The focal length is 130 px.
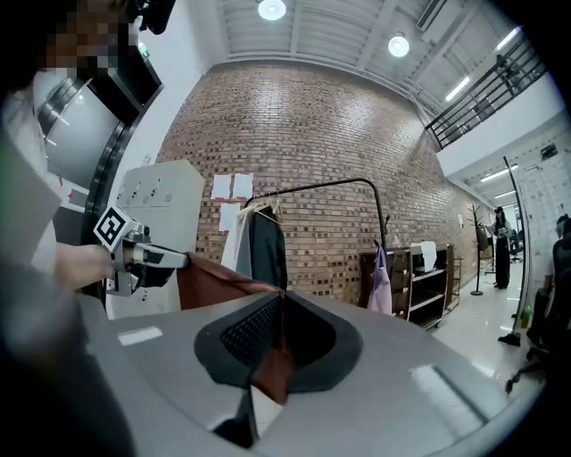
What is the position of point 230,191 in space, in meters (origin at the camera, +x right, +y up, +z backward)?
(-0.588, 0.379, -1.401)

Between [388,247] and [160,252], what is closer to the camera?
[160,252]

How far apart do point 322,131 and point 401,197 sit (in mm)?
1496

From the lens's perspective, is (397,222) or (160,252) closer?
(160,252)

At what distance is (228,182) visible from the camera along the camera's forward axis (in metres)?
1.414

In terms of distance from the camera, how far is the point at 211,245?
1.303 meters

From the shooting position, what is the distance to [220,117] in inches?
61.44

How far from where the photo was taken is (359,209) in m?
1.489

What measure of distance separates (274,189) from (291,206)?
0.265 m

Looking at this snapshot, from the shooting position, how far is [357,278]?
4.471ft

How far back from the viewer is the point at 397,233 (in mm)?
1493

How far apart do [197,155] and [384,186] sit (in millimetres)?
2536

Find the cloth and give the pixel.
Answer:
[270,362]

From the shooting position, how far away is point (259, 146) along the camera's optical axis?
1514 millimetres

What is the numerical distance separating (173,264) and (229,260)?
0.647 metres

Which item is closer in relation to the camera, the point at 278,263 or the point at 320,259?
the point at 278,263

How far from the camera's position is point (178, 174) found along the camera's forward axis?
0.961m

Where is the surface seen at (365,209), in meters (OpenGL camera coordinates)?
(0.990, 0.203, -1.496)
